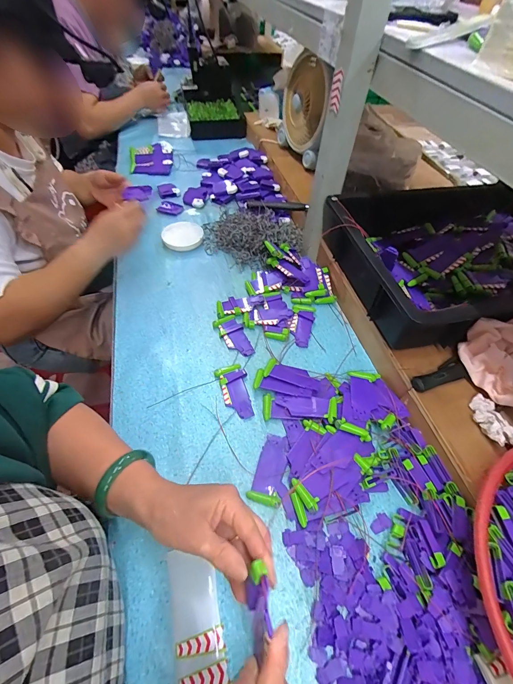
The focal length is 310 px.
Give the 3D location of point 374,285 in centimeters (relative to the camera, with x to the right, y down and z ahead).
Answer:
(17.0, -8.1, 44.3)

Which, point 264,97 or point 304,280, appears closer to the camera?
point 304,280

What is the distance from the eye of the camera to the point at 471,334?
0.436 m

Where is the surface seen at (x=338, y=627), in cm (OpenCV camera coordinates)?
(8.4, 29.2, 31.4)

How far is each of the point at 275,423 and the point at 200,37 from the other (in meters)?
1.980

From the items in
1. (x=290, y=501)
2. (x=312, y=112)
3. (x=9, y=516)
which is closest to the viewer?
(x=9, y=516)

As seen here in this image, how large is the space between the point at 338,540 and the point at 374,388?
0.213 m

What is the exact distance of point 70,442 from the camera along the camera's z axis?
1.114 feet

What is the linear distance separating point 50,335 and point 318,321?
617 millimetres

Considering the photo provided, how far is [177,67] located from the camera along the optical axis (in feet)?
5.255

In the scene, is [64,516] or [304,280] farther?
[304,280]

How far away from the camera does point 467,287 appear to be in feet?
1.607

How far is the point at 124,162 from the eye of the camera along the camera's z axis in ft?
3.077

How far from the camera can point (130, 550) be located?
0.357 meters

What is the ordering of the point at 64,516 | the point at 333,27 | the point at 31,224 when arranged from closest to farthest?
the point at 64,516 < the point at 333,27 < the point at 31,224

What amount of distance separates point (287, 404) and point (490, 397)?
0.895 feet

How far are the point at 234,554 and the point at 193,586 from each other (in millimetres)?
123

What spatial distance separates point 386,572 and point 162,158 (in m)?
1.071

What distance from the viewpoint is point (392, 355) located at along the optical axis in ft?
1.520

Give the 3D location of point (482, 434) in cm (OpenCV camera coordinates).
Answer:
(29.0, 11.9, 39.3)

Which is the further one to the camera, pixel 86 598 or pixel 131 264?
pixel 131 264

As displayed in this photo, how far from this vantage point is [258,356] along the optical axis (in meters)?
0.526

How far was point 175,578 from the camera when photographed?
1.125 ft
